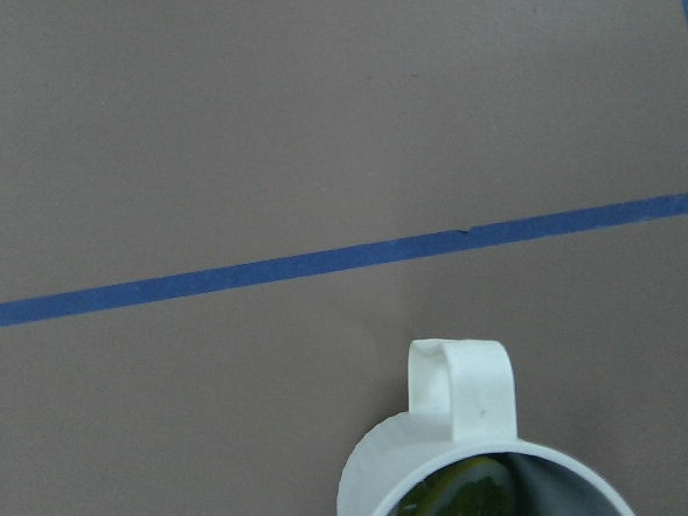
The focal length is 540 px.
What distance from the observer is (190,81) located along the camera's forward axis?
0.250m

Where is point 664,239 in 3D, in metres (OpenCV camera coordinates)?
(0.147, -0.008, 0.250)

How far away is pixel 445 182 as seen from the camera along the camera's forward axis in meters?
0.249

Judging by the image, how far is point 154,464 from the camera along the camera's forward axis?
0.742ft

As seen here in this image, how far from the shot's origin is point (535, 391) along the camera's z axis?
238 millimetres

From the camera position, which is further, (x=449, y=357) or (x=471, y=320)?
(x=471, y=320)

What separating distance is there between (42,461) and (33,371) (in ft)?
0.123

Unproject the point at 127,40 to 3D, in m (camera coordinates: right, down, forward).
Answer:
(-0.099, -0.100, 0.252)

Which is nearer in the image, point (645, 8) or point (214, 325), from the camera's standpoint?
point (214, 325)

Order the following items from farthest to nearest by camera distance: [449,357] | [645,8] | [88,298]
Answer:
[645,8] > [88,298] > [449,357]

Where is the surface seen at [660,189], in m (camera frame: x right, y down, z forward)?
(0.147, -0.032, 0.253)

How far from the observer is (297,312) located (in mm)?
238

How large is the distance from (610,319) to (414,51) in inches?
6.00

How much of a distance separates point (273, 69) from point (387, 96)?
0.054m

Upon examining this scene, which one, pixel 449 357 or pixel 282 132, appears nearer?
pixel 449 357

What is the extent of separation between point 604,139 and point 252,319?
18.3 cm

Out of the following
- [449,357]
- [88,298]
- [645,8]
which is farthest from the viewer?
[645,8]

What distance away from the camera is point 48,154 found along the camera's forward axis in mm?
242

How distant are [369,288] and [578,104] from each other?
13.3 cm

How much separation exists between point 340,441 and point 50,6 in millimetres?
238

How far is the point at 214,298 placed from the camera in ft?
0.777

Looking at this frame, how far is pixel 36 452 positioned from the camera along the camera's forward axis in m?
0.225

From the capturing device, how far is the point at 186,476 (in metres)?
0.226
